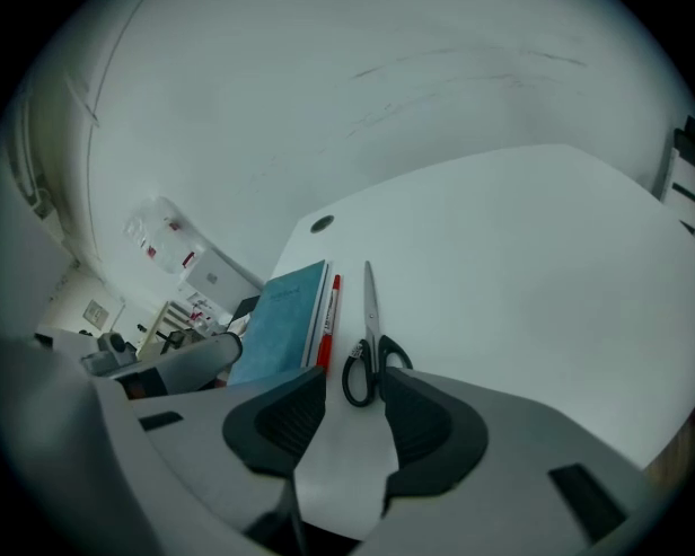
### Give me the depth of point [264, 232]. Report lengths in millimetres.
Around 837 millimetres.

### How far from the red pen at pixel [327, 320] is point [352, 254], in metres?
Around 0.124 metres.

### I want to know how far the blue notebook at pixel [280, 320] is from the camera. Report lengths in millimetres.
Around 234 millimetres.

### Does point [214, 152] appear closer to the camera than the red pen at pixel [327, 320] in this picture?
No.

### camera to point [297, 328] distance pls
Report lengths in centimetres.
Around 20.8 centimetres.

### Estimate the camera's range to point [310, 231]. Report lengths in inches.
Around 16.4 inches.

